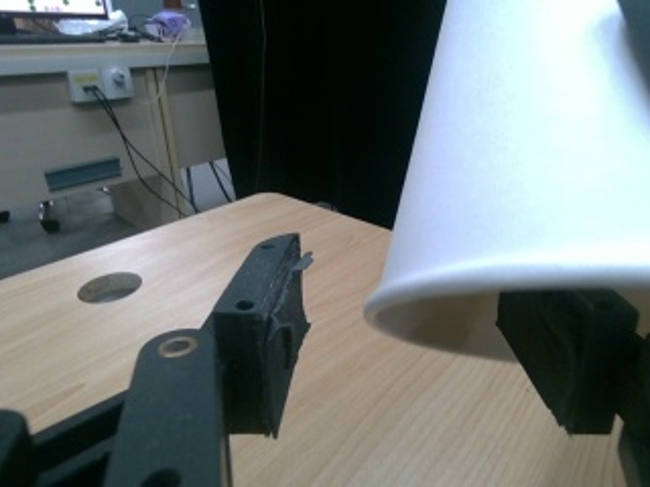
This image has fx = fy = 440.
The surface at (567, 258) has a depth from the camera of 2.4in.
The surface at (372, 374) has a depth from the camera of 11.2in.
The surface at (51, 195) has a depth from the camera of 53.1in.
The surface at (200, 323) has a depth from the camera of 13.3in.
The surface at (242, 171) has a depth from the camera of 57.4in.
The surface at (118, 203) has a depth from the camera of 76.5in.
